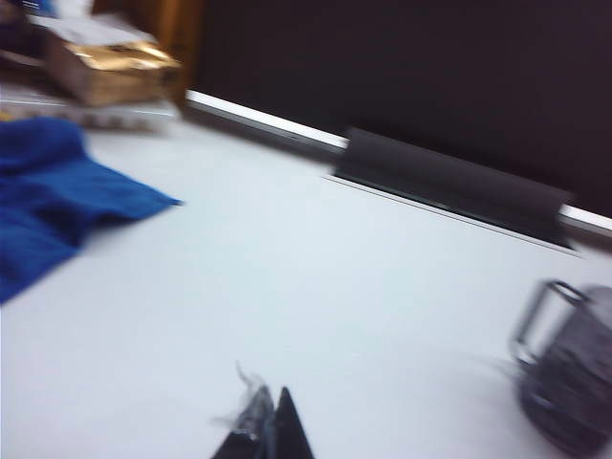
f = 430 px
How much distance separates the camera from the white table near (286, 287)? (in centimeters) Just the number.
39.0
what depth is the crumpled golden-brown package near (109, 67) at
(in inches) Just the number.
21.4
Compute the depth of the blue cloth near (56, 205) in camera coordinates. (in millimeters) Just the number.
368
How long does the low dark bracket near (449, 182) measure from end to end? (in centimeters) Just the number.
35.9
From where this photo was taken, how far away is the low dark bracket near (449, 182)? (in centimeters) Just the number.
69.9
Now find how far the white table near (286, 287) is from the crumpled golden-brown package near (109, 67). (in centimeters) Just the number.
37.7
